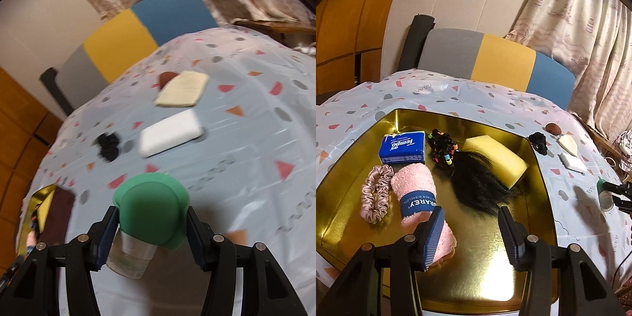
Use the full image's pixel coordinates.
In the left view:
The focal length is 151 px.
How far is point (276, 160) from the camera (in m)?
0.126
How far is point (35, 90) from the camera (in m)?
1.028
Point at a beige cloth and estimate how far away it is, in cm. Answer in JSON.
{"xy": [183, 90], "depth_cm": 26.5}
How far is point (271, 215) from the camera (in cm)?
10.6
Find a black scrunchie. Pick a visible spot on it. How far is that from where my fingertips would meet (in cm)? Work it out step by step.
Where the fingertips would meet: at (150, 211), depth: about 12.9 cm
Black scrunchie: at (107, 145), depth: about 28.9 cm
Ahead = object depth - fingertip depth = 28.9 - 12.9 = 16.0 cm
Right of the fingertips: about -8.5 cm
Down from the fingertips: about -8.3 cm
Straight-line distance = sqrt(ahead^2 + right^2 + down^2) = sqrt(16.0^2 + (-8.5)^2 + (-8.3)^2) = 19.9 cm
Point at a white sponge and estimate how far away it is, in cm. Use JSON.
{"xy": [171, 133], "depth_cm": 21.4}
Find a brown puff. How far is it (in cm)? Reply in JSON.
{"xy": [167, 78], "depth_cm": 32.1}
